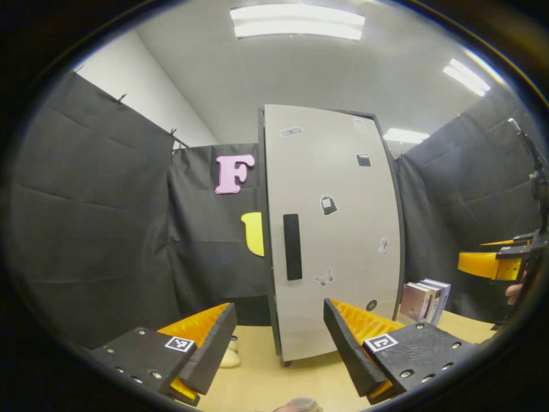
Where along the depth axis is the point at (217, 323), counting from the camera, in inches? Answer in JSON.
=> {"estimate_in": 3.5}
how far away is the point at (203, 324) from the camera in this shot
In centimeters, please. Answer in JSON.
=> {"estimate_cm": 8.3}
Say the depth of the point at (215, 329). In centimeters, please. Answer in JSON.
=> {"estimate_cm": 8.1}
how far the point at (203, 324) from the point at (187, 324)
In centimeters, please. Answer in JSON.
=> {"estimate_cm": 1.0}
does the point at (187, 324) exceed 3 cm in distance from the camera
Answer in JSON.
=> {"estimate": true}
